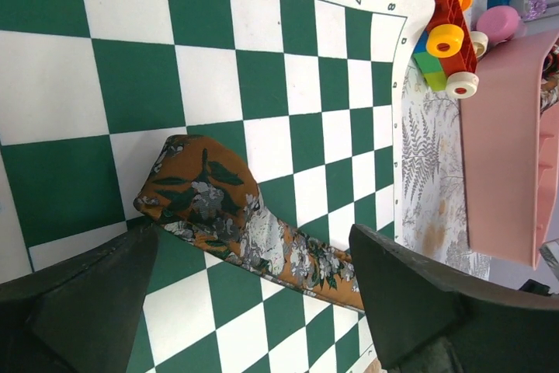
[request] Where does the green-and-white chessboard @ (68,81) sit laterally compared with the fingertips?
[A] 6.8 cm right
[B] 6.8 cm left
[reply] B
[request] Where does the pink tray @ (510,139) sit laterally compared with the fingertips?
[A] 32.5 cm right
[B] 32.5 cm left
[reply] A
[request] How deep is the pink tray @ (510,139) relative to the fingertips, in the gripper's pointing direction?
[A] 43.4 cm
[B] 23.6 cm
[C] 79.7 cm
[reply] B
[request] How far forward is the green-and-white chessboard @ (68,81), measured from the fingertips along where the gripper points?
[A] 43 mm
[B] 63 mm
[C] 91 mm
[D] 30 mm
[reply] D
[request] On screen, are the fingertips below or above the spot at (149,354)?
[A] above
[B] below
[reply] A
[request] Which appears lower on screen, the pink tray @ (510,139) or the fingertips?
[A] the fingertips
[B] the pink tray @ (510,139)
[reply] A
